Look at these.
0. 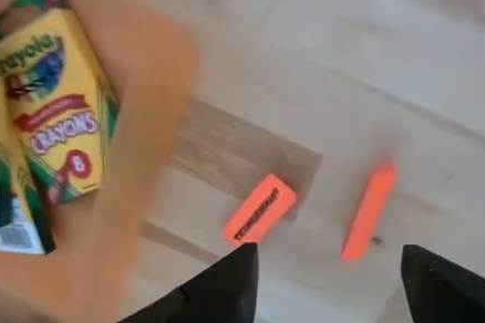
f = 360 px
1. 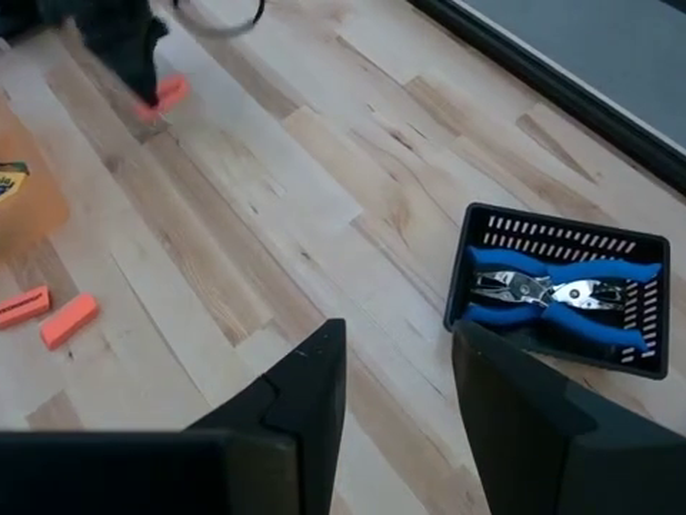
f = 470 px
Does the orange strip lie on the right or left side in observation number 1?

Left

